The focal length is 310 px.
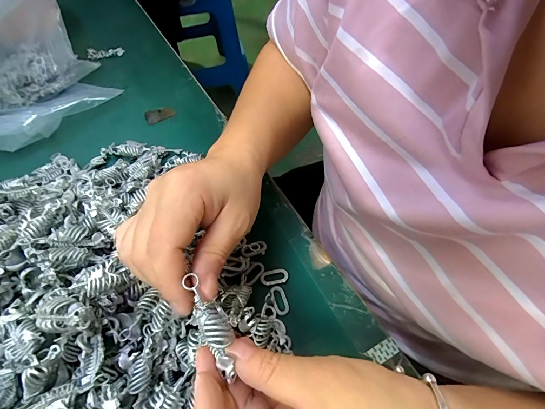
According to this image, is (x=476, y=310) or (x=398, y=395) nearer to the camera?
(x=398, y=395)

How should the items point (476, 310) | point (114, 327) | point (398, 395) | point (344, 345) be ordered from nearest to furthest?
point (398, 395), point (476, 310), point (114, 327), point (344, 345)

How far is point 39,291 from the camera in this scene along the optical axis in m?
0.21

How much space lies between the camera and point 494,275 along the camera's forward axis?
0.18m

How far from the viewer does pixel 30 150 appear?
1.180ft

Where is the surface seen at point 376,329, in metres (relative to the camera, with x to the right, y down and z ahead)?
(0.086, 0.104, 0.255)

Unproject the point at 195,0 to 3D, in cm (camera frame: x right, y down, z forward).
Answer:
(-25.4, -67.1, 101.0)

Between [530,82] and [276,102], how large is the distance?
18.6 centimetres

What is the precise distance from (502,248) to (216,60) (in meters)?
1.57

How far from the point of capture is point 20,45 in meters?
0.38

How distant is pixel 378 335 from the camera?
25.2cm

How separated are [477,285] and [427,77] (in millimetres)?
130

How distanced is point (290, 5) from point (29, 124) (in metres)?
0.29

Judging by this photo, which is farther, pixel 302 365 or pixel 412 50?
pixel 412 50

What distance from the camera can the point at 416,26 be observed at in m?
0.17

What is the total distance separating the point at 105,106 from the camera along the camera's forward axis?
381 millimetres

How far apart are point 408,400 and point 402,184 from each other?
0.13 m

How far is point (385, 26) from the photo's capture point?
181 millimetres

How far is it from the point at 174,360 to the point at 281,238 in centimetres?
13.6

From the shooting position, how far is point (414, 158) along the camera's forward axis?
0.20 m

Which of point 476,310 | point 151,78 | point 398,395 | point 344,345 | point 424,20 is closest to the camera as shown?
point 398,395

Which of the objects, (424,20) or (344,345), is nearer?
(424,20)

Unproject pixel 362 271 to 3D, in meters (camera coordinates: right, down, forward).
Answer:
(0.096, 0.071, 0.327)
